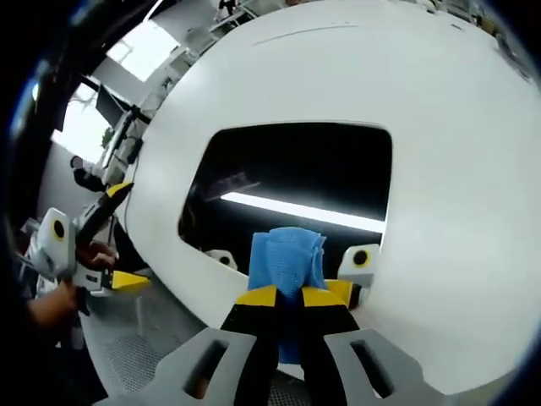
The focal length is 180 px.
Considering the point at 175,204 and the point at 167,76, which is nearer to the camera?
the point at 175,204

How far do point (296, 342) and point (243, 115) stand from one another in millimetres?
268

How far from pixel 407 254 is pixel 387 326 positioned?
0.194ft

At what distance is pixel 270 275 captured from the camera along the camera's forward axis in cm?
11.0

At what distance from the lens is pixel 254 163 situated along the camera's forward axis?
18.3 centimetres

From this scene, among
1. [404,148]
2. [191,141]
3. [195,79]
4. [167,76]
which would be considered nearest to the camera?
[404,148]

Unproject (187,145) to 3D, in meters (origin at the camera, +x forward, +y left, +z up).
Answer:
(0.278, 0.170, 0.112)

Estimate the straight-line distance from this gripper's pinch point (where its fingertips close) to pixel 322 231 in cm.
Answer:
4.2

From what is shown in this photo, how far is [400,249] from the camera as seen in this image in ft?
0.359

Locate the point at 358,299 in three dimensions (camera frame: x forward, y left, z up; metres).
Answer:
(0.108, -0.057, -0.067)

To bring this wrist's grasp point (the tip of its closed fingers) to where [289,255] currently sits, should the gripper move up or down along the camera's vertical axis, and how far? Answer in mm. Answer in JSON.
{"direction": "up", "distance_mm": 25}

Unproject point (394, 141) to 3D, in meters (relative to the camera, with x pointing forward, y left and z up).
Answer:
(0.131, -0.104, 0.059)

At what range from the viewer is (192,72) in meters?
0.518

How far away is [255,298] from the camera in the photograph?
87mm

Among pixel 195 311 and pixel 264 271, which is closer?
pixel 264 271

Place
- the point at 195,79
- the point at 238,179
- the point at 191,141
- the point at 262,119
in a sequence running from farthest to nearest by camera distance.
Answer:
the point at 195,79 → the point at 191,141 → the point at 262,119 → the point at 238,179

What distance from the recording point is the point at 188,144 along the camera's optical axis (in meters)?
0.275

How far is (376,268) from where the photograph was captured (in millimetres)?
110

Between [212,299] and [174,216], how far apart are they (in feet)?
0.453

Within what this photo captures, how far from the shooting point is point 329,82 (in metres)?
0.183

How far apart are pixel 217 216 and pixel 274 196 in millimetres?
70

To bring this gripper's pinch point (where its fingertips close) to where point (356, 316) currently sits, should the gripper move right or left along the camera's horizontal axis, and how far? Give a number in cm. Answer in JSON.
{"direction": "right", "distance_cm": 4.5}

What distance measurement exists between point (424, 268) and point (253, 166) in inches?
7.33

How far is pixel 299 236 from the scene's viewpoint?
114 mm

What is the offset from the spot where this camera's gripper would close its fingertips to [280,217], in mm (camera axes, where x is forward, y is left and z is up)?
(26, 12, 46)

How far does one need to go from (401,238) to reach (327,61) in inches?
10.37

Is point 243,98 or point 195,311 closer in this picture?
point 195,311
